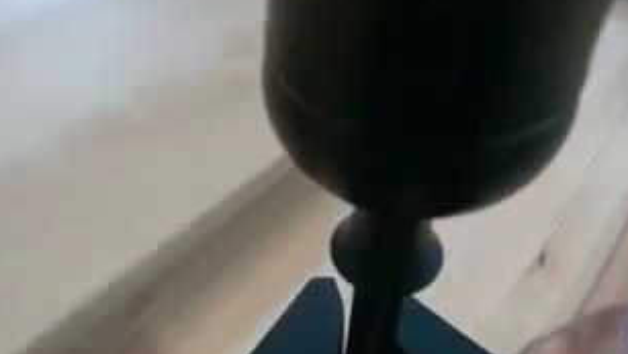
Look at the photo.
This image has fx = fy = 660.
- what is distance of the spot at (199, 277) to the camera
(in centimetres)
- 27.6cm
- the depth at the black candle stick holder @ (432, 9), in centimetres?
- 6.1cm
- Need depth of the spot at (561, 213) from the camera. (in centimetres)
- 33.5cm
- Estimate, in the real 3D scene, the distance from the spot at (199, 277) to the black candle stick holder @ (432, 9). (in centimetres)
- 23.0cm
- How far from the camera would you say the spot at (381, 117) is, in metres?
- 0.069m
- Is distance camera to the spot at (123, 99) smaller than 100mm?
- no
